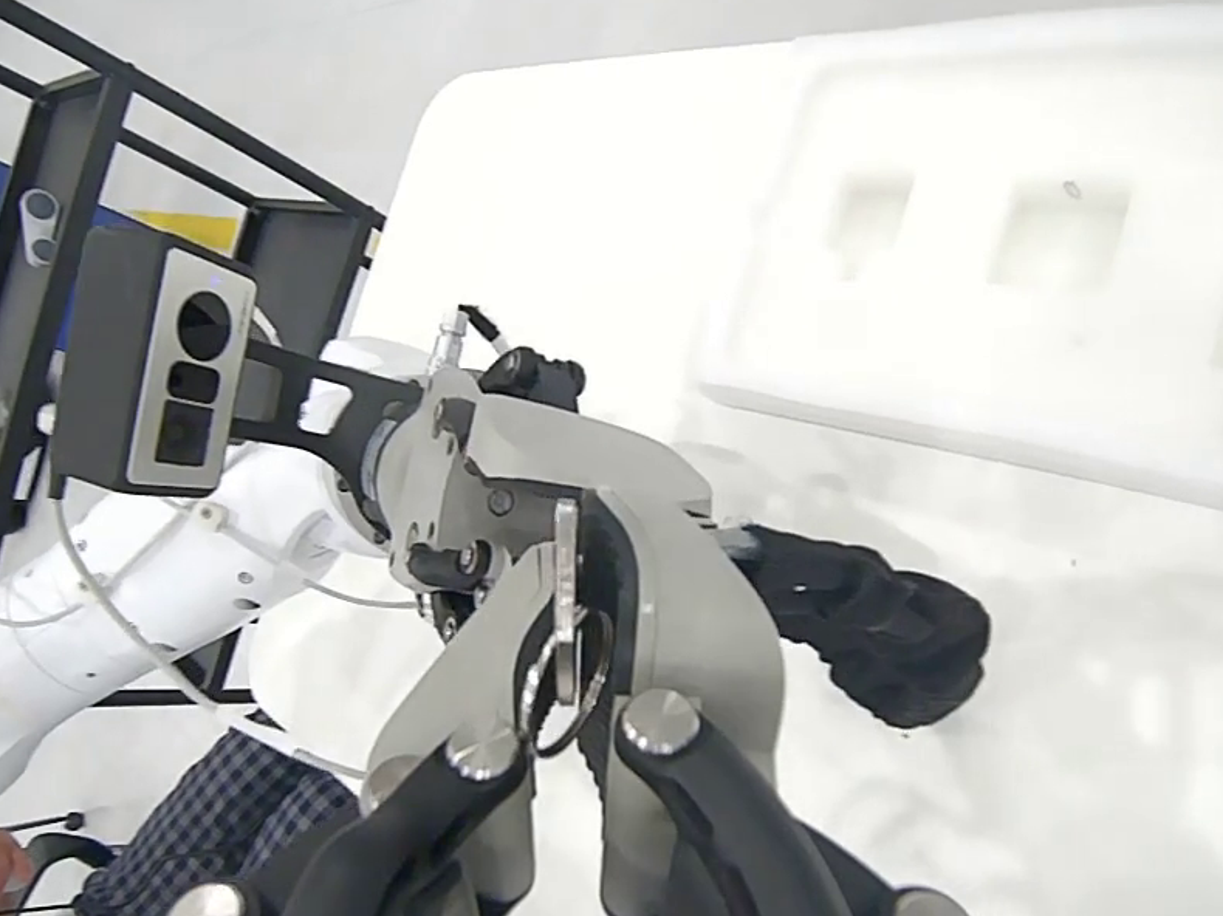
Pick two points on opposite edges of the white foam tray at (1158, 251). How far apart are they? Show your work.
Real size ≈ 20.9 cm
Opposite edges: (1047, 468), (1145, 11)
Size in pixels = √((1145 - 1047)² + (468 - 11)²) = 467 px
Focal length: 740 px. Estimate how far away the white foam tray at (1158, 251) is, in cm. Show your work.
Distance = focal length · real size / size in pixels = 740 · 20.9 / 467 = 33.1 cm
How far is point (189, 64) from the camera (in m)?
2.469
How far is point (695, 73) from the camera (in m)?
0.478
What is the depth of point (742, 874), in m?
0.069
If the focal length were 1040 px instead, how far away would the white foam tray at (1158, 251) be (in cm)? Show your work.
Distance = focal length · real size / size in pixels = 1040 · 20.9 / 467 = 46.5 cm
